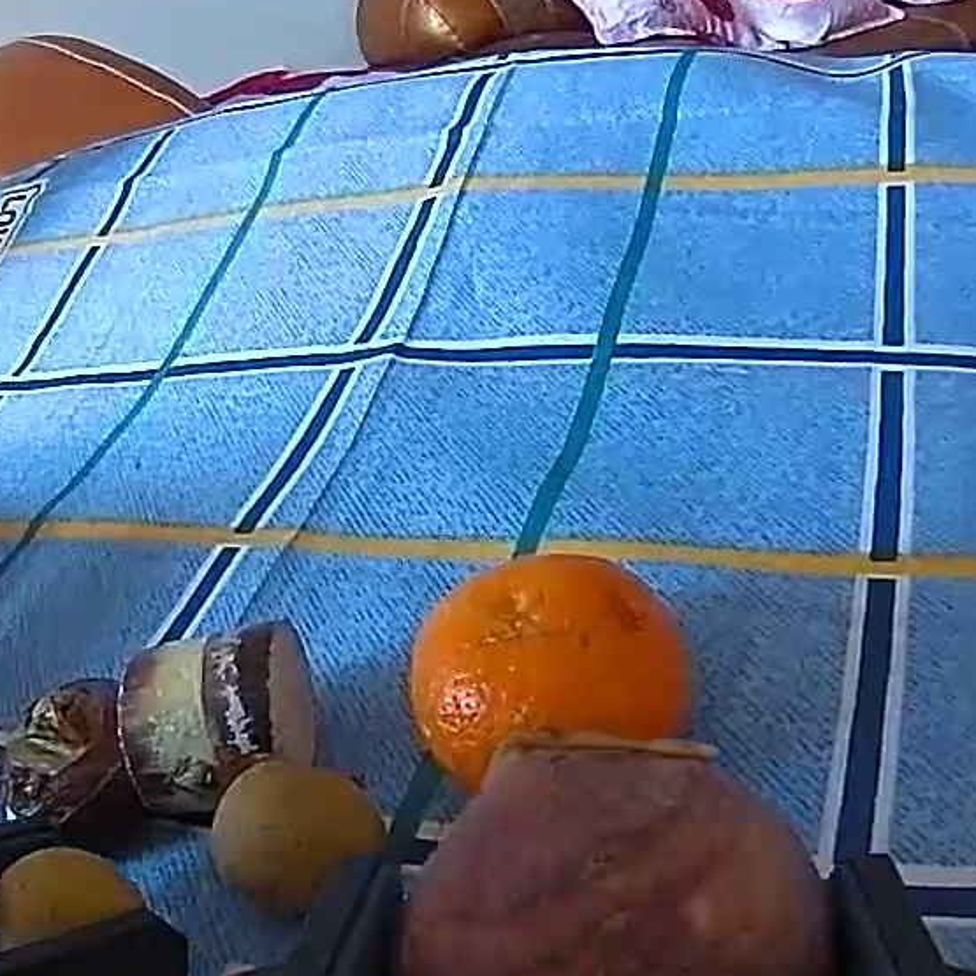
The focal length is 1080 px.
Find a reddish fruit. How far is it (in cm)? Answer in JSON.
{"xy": [612, 955], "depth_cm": 9.3}
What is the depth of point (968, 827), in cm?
16.4
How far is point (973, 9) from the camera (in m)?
2.46
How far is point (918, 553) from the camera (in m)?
0.22
